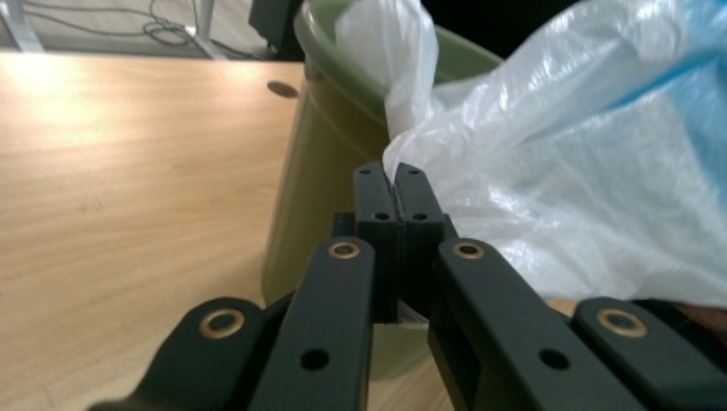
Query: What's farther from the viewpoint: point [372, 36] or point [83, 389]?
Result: Point [83, 389]
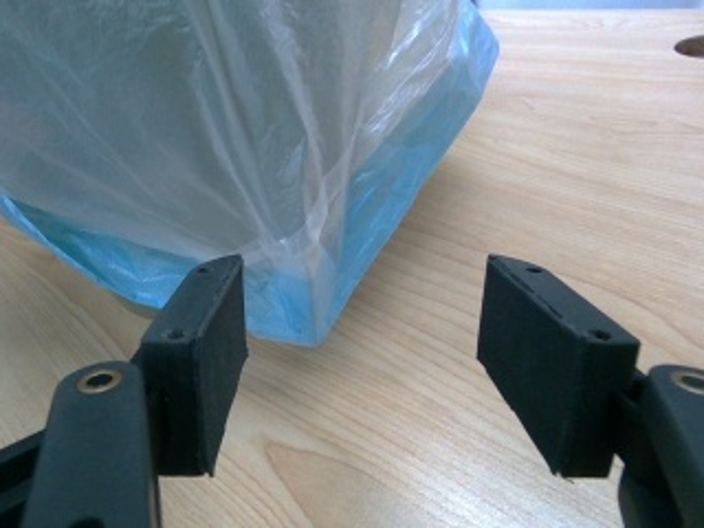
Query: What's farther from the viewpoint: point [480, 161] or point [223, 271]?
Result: Point [480, 161]
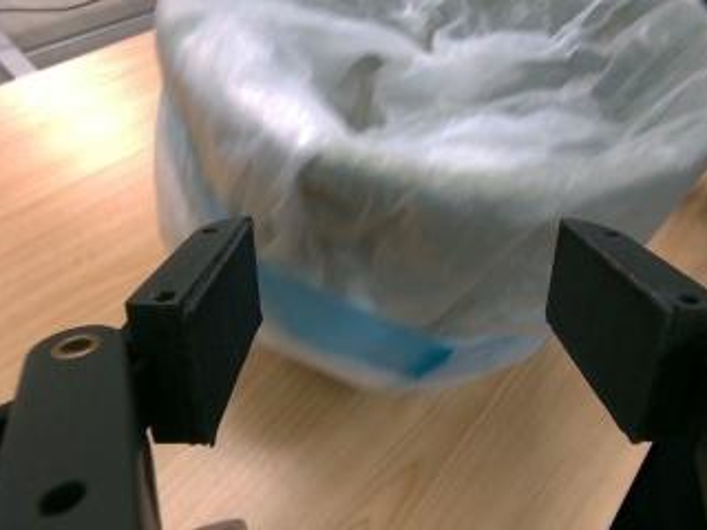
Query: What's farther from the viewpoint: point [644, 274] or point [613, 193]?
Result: Point [613, 193]
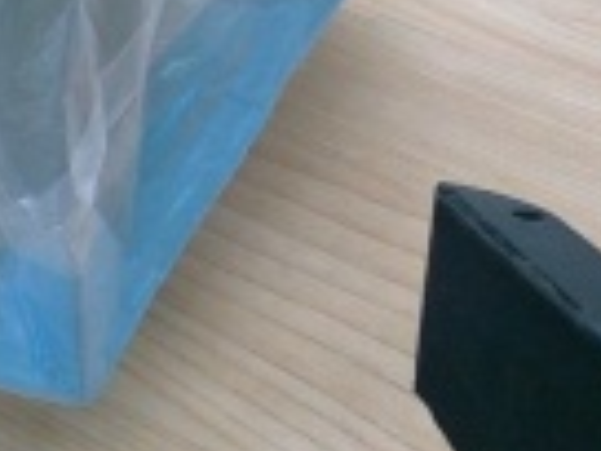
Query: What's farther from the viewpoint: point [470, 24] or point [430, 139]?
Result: Point [470, 24]
